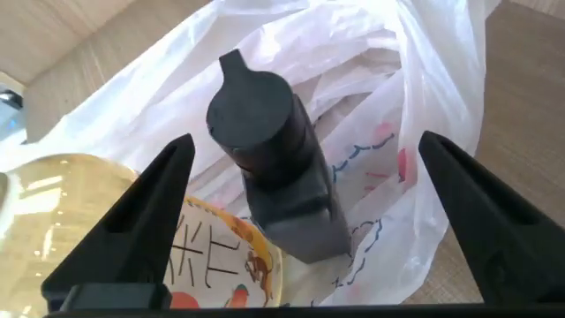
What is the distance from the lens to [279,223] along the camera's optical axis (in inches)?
5.13

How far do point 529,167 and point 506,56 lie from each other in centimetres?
10.4

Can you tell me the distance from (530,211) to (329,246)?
0.11 metres

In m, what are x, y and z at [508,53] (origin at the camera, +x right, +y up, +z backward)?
(0.189, 0.089, -0.239)

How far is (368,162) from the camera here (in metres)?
0.22

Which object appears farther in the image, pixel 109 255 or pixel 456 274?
pixel 456 274

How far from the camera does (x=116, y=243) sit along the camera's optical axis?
0.07 meters

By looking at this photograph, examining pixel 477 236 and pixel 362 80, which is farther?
pixel 362 80

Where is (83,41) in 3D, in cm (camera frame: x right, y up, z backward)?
(-32.7, 19.4, -46.7)

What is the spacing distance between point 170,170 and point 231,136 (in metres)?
0.03

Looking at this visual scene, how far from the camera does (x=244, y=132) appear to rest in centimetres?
11.1

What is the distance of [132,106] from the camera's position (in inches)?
8.58

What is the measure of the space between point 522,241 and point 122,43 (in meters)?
0.50

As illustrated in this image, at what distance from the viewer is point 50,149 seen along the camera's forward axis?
195 millimetres

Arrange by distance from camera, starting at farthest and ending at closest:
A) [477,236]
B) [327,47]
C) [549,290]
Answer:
[327,47] > [477,236] > [549,290]

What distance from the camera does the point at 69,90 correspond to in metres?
0.41

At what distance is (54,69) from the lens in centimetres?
45.8
